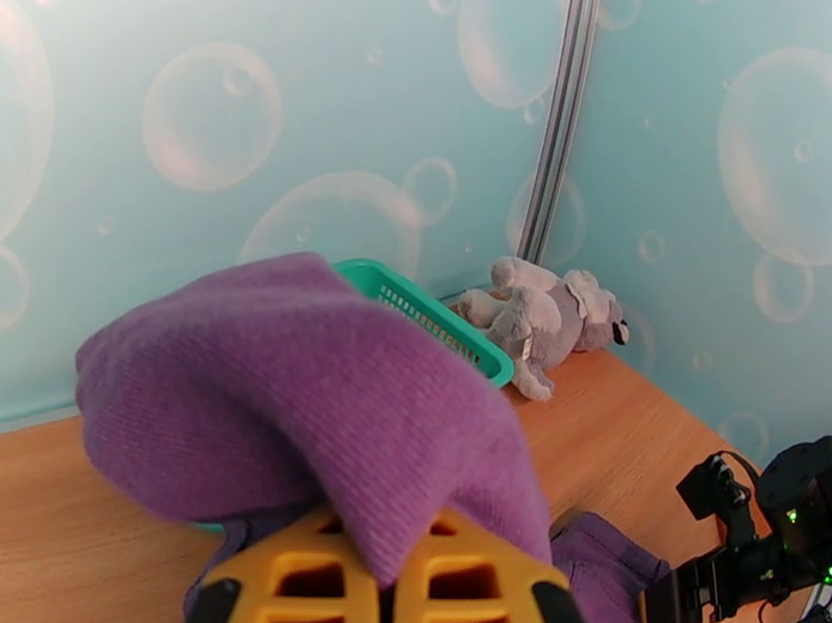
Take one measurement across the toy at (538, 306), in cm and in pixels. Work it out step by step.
Physical size ≈ 15.4 cm
Edges: (500, 257), (573, 351)
Apparent size = √((573 − 500)² + (351 − 257)²) = 119 px
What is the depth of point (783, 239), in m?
0.51
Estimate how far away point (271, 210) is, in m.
0.57
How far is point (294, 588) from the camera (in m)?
0.07
